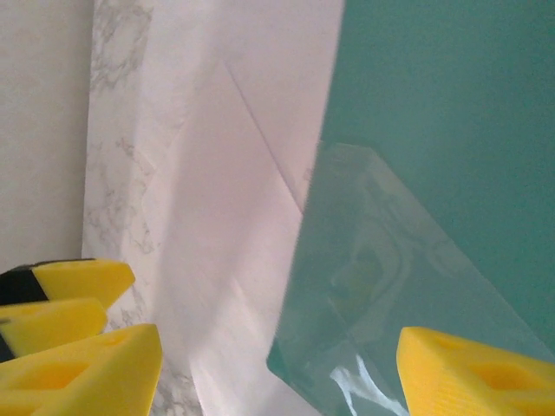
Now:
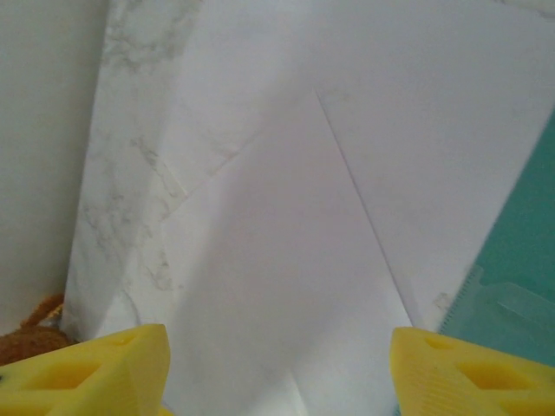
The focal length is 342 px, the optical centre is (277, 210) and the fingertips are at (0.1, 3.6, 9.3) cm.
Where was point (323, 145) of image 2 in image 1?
[232, 96]
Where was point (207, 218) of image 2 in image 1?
[170, 181]
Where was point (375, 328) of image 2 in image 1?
[276, 212]
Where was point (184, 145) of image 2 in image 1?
[150, 131]
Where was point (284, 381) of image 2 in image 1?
[229, 283]
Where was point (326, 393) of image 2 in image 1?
[255, 277]
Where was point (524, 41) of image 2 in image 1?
out of view
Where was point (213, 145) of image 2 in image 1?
[168, 123]
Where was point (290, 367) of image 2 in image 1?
[232, 270]
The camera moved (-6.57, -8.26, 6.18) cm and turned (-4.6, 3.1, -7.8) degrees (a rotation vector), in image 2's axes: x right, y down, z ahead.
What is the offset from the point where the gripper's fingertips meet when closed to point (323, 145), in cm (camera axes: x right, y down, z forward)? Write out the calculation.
Match in image 1: (232, 96)
Lens distortion: small
Without the rotation = (232, 96) rotated by (4.6, -3.1, 7.8) degrees = (230, 57)
Parallax in x = 230 - 323 = -93 px
Pixels from centre = 230 - 277 = -47 px
Depth = (focal length × move right - pixels from centre × move ahead) / parallax = (342 × (-6.57) - (-47) × 6.18) / (-93) = (-2246.94 - (-290.46)) / (-93) = -1956.48 / (-93) = 21.0 cm
Right of the camera = (x - centre x) × depth / focal length = (323 - 277) × 21.0 / 342 = 2.8 cm
Down from the camera = (y - centre y) × depth / focal length = (145 - 210) × 21.0 / 342 = -4.0 cm
From the fingertips = (right, down, depth) - fingertips = (2.8, -4.0, 21.0) - (0.1, 3.6, 9.3) = (2.7, -7.6, 11.7) cm
Would closing now pinch that exact spot? no
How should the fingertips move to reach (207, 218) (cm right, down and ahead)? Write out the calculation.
Match in image 1: (170, 181)
Lens distortion: small
Without the rotation = (170, 181) rotated by (4.6, -3.1, 7.8) degrees = (155, 136)
Parallax in y = 136 - 218 = -82 px
Pixels from centre = 136 - 210 = -74 px
Depth = (focal length × move down - pixels from centre × move ahead) / parallax = (342 × (-8.26) - (-74) × 6.18) / (-82) = (-2824.92 - (-457.32)) / (-82) = -2367.6 / (-82) = 28.9 cm
Right of the camera = (x - centre x) × depth / focal length = (207 - 277) × 28.9 / 342 = -5.9 cm
Down from the camera = (y - centre y) × depth / focal length = (218 - 210) × 28.9 / 342 = 0.7 cm
From the fingertips = (right, down, depth) - fingertips = (-5.9, 0.7, 28.9) - (0.1, 3.6, 9.3) = (-6.0, -2.9, 19.6) cm
Would closing now pinch that exact spot? no
